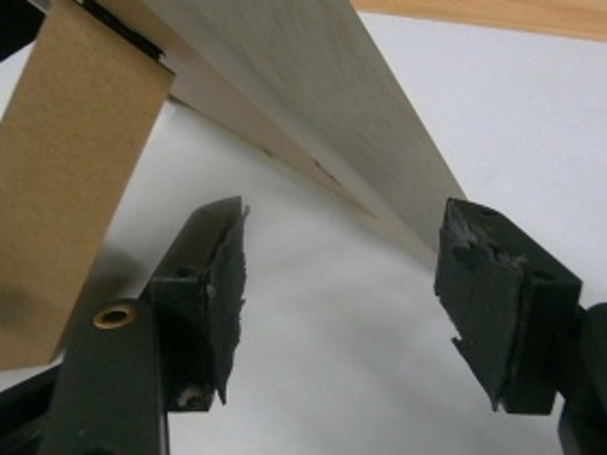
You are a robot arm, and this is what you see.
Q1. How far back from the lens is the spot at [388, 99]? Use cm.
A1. Its depth is about 9.1 centimeters.

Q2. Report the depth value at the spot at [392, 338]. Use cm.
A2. That's 19.0 centimeters.

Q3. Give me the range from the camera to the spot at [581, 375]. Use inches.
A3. Roughly 2.6 inches.

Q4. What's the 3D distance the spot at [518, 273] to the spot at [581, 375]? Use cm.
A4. Close to 1.6 centimeters.

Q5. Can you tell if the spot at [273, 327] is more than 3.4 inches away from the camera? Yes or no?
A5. Yes

